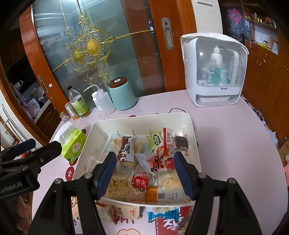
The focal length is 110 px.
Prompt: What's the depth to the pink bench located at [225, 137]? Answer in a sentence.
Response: The distance between the lens and the pink bench located at [225, 137] is 310 millimeters.

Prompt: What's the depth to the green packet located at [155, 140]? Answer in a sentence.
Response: The distance between the lens and the green packet located at [155, 140] is 349 millimeters.

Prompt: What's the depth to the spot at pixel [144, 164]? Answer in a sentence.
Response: The distance between the lens and the spot at pixel [144, 164] is 272 millimeters.

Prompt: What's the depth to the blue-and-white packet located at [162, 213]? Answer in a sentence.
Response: The distance between the lens and the blue-and-white packet located at [162, 213] is 194 millimeters.

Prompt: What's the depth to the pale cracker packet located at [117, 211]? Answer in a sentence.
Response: The distance between the lens and the pale cracker packet located at [117, 211] is 210 millimeters.

